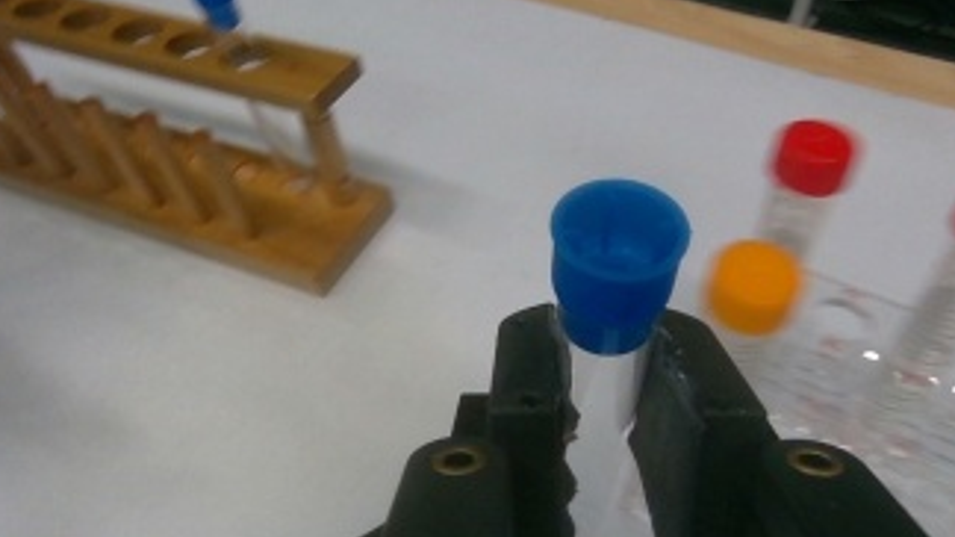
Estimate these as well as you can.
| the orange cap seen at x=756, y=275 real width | 0.018m |
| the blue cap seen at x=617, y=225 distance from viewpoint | 0.070m |
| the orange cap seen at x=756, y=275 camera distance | 0.142m |
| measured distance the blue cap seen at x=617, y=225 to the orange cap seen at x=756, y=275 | 0.083m |
